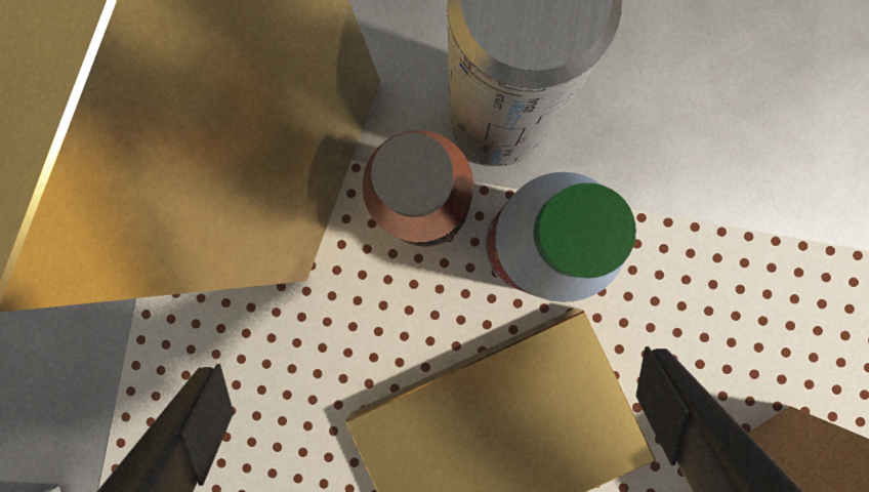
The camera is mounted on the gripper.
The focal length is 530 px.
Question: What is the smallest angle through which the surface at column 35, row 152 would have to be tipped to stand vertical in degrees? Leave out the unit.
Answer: 90

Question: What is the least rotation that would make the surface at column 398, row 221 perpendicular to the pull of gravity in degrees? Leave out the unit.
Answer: 62

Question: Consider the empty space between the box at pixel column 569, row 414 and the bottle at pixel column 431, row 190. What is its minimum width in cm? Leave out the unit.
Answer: 6

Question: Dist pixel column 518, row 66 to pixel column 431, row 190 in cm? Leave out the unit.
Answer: 6

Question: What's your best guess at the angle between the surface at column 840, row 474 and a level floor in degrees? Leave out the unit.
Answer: 90

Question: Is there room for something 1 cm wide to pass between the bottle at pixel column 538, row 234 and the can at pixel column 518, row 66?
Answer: Yes

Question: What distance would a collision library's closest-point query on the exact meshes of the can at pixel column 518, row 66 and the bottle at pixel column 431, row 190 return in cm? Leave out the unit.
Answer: 1

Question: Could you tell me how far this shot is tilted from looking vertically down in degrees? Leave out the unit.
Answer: 3

